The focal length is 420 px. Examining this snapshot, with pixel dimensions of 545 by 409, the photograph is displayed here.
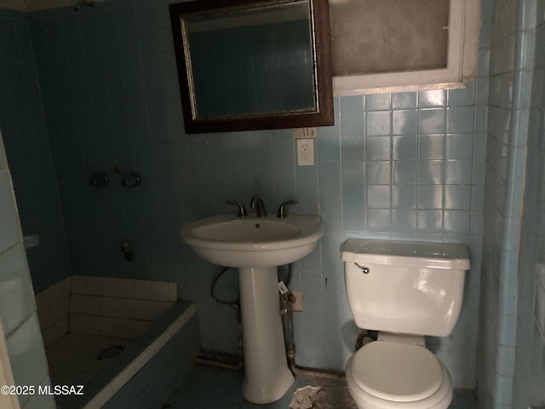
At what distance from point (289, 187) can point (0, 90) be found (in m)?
1.51

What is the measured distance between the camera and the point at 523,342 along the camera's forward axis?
43.0 inches

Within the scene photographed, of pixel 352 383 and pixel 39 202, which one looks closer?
pixel 352 383

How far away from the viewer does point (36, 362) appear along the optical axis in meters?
0.65

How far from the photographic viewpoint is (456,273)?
1659 millimetres

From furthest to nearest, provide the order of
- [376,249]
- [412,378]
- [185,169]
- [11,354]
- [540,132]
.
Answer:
[185,169]
[376,249]
[412,378]
[540,132]
[11,354]

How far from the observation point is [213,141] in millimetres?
2043

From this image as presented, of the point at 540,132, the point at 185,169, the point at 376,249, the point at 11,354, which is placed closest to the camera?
the point at 11,354

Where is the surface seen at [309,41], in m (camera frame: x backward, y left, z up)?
(-1.77, -0.16, 0.68)

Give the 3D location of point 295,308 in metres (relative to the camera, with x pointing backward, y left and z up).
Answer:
(-2.12, -0.12, -0.52)

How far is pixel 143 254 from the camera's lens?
2318mm

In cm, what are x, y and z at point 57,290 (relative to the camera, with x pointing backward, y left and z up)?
(-240, 122, -48)

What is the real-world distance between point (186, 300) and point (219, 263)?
69 centimetres

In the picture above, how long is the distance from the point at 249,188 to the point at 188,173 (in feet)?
1.07

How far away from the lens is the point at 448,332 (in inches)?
68.2

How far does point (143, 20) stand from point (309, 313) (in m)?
1.62

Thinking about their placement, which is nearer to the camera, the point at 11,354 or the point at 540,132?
the point at 11,354

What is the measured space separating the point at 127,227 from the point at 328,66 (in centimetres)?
136

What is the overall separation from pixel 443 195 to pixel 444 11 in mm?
721

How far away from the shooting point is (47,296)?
2338mm

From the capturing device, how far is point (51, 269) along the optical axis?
2361 millimetres

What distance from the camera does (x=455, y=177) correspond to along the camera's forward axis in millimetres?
1739

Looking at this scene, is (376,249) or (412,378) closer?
(412,378)
